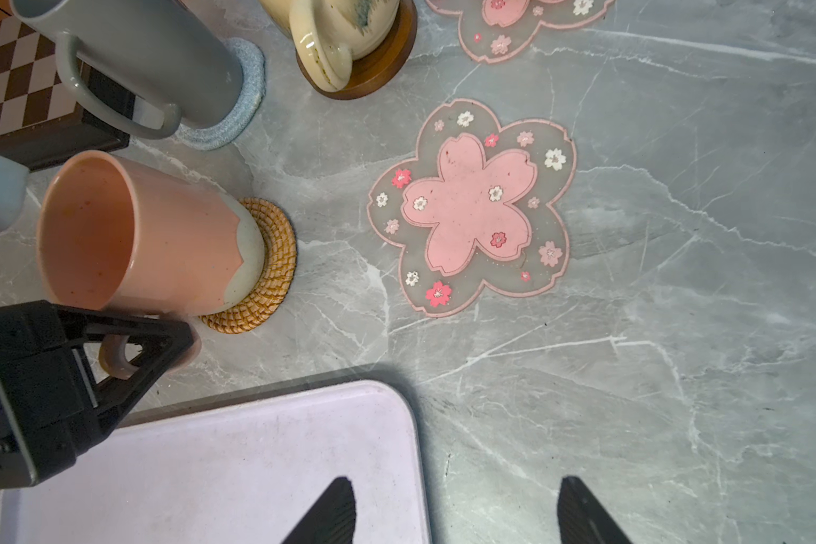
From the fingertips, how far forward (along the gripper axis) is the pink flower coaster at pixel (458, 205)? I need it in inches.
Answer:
Ignoring sideways offset, the pink flower coaster at pixel (458, 205) is ahead of the fingertips along the gripper's axis by 7.8 in.
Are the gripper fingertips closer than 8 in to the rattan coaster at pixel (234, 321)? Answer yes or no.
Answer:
No
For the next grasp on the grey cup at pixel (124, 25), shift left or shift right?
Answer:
The lateral correction needed for the grey cup at pixel (124, 25) is to the left.
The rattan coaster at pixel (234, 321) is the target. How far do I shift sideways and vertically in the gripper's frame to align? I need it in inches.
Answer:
The sideways and vertical offset from the gripper's axis to the rattan coaster at pixel (234, 321) is 7.0 in left and 2.3 in down.
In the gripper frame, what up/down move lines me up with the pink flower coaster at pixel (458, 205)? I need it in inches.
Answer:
The gripper's vertical error to the pink flower coaster at pixel (458, 205), expressed in its own frame, is 1.0 in up.
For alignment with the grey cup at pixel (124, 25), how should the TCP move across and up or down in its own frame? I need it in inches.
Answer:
The alignment correction needed for the grey cup at pixel (124, 25) in the gripper frame is 9.0 in left and 5.1 in up.
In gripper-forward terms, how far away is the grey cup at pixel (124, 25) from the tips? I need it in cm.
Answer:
Depth-wise, along the approach, the grey cup at pixel (124, 25) lies in front of the fingers by 22.9 cm.
